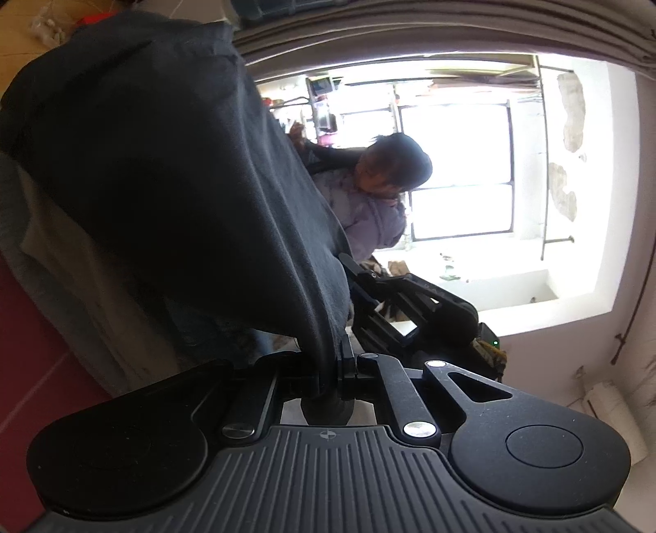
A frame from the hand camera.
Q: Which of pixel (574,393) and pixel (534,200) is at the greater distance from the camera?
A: pixel (534,200)
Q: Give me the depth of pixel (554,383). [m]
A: 1.61
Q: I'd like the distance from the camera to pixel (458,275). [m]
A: 2.38
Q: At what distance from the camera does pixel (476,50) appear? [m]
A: 0.84
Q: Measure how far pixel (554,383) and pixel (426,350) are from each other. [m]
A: 2.12
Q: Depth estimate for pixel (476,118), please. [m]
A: 2.31
